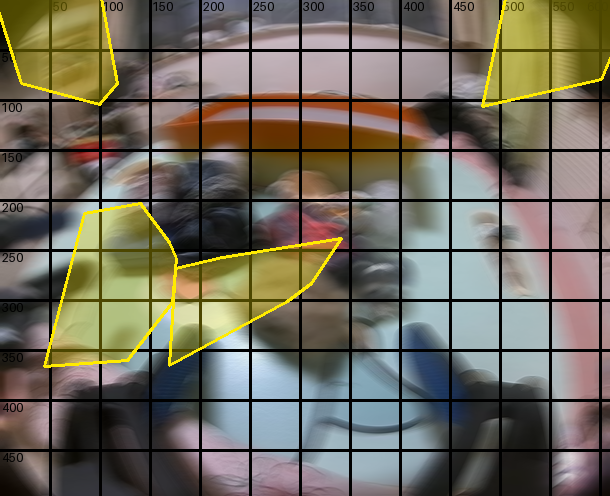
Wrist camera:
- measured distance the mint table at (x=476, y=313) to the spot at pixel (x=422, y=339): 0.06 m.
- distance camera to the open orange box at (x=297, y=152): 0.16 m.
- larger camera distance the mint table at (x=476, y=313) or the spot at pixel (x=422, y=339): The mint table at (x=476, y=313).
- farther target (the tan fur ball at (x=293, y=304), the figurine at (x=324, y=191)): The figurine.
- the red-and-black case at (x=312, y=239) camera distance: 0.12 m.
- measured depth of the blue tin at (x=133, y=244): 0.14 m.
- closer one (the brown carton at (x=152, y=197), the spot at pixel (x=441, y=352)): The spot at pixel (x=441, y=352).
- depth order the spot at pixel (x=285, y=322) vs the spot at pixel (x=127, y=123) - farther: The spot at pixel (x=127, y=123).
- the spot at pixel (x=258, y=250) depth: 0.16 m.
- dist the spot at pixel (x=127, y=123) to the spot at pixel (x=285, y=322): 1.94 m.
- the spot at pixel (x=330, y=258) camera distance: 0.11 m.
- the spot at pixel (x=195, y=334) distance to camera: 0.10 m.
